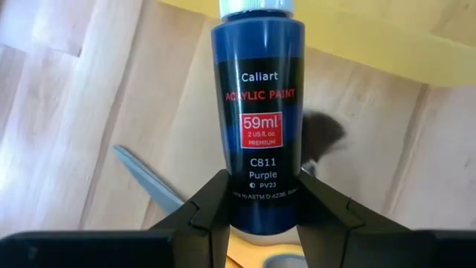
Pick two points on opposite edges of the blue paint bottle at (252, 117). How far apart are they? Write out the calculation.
Real span: about 2.9 cm
Endpoints: (220, 117), (301, 117)
Span in the image = 301 - 220 = 81 px
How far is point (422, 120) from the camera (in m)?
0.17
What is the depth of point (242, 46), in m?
0.07
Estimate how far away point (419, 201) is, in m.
0.17
